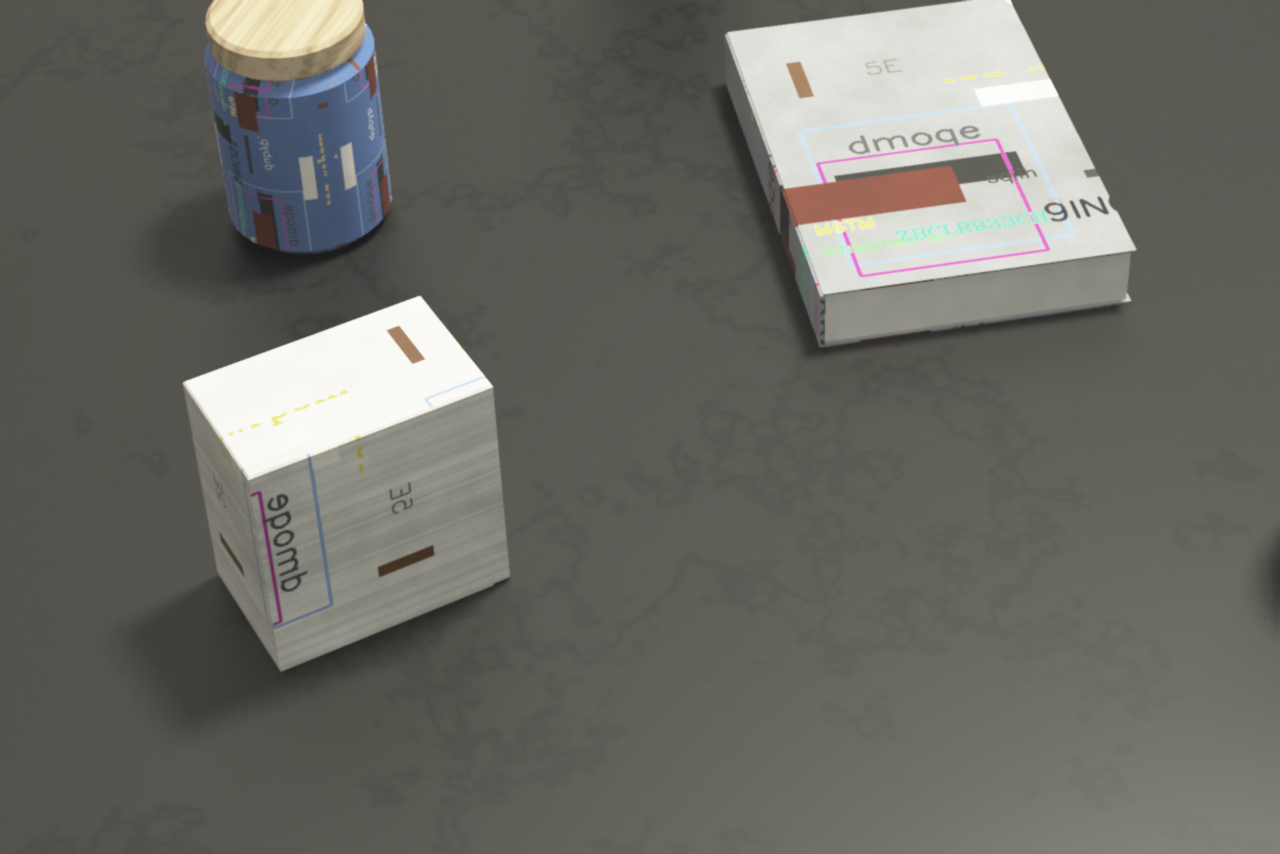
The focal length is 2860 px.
In camera coordinates, the jar @ (298, 121) has a depth of 119.2cm.
The depth at the point at (451, 186) is 127.9cm.
Of the point at (415, 541) and the point at (904, 43), the one sitting further away is the point at (904, 43).
Out of the point at (636, 739) and the book @ (924, 172), closest to the camera is the point at (636, 739).
